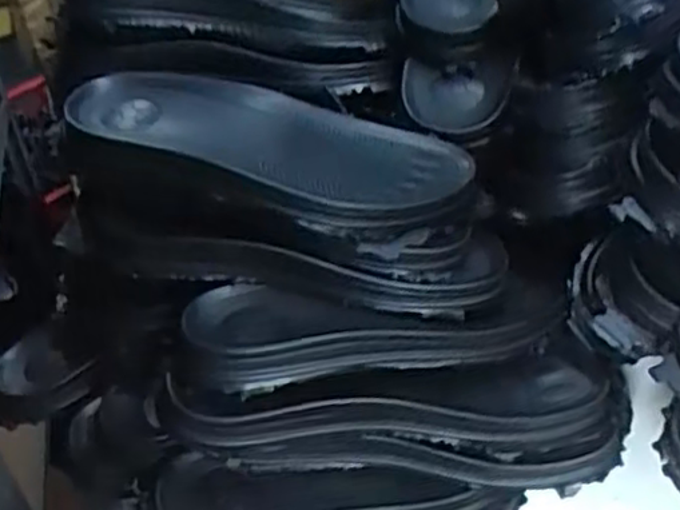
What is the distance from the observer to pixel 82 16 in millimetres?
564

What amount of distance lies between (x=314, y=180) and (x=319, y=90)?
11.4cm

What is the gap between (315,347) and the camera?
0.403 meters

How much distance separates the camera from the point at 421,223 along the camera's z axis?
436 mm

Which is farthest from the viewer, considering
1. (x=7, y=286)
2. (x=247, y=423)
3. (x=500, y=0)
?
(x=7, y=286)

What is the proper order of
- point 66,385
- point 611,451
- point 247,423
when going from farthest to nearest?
point 66,385
point 611,451
point 247,423

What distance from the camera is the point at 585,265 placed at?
459 mm

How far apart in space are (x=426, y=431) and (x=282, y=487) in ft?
0.290

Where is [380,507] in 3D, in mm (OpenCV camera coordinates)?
(21, 135, 433)

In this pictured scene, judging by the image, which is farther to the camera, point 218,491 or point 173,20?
point 173,20

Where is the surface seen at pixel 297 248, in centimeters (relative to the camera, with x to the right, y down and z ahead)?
(-2.3, -0.3, 43.1)

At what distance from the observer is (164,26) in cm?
55.9

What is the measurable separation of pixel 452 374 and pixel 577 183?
130 millimetres

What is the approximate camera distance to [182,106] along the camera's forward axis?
45.8 centimetres

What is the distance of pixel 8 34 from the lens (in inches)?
54.30

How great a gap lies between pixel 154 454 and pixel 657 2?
1.221 feet

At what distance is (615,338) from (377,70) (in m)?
0.233

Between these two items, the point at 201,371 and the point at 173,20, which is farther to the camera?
the point at 173,20

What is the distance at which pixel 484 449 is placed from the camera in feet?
1.372

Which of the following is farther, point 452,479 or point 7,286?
point 7,286

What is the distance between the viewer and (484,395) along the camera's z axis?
435mm

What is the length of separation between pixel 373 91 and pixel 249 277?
164mm

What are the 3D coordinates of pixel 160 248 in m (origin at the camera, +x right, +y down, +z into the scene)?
(-0.101, -0.003, 0.450)
